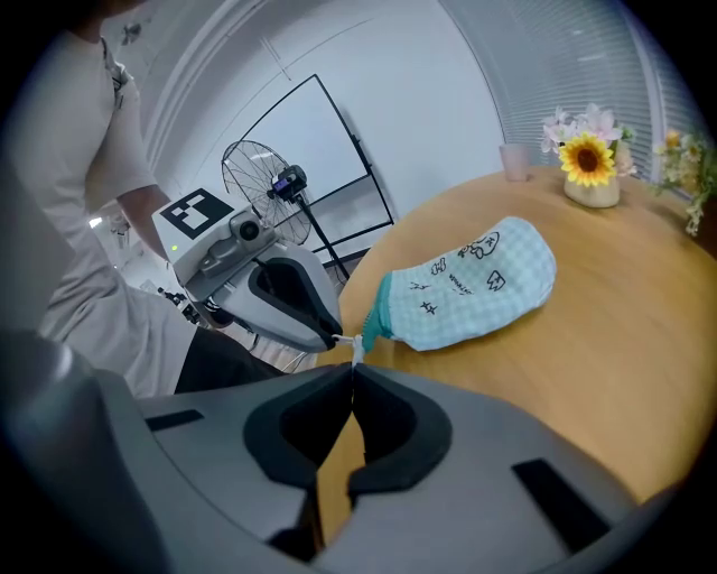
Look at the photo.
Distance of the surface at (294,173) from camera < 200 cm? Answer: Yep.
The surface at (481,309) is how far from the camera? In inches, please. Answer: About 5.1 in.
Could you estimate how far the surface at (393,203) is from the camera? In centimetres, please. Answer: 157.0 cm from the camera.
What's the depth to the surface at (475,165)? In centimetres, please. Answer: It's about 111.6 cm away.
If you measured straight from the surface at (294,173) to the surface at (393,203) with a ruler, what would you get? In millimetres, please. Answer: roughly 1034 mm
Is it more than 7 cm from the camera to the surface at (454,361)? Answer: Yep.
